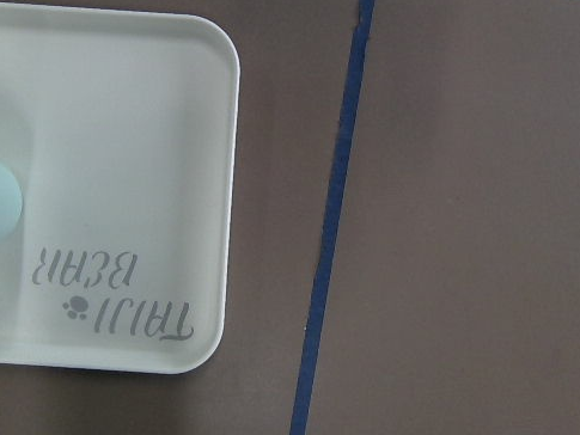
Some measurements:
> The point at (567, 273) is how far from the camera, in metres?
0.373 metres
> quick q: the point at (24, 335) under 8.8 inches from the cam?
No
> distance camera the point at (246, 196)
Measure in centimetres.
35.5 centimetres
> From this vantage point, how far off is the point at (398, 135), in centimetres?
35.9 centimetres
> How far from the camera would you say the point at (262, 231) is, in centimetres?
35.7 centimetres
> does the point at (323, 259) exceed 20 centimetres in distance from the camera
Yes
